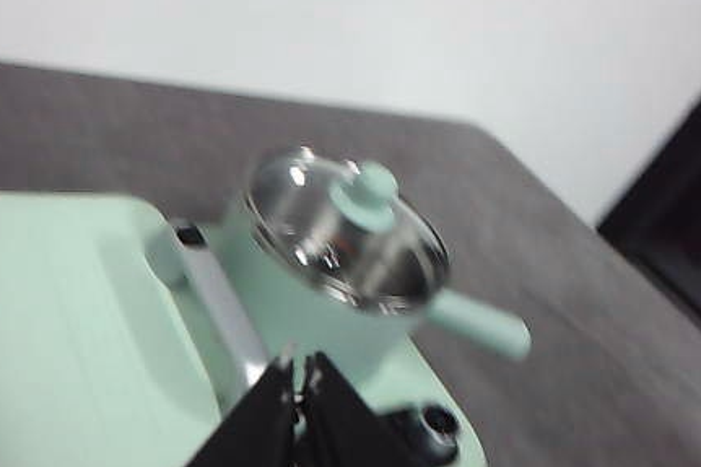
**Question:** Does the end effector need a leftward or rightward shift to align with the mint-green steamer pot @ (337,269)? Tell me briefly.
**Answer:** Right, I think.

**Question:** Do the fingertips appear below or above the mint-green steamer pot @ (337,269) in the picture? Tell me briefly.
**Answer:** In the picture, the fingertips are below the mint-green steamer pot @ (337,269).

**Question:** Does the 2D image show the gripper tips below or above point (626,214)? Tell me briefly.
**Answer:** The gripper tips appear below point (626,214) in the 2D image.

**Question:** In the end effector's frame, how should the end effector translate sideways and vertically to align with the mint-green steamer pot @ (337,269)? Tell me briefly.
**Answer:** It's 24 millimetres right and 142 millimetres down.

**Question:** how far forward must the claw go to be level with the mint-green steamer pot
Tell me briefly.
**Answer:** Close to 336 millimetres.

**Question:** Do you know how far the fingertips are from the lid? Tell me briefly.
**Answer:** roughly 369 millimetres

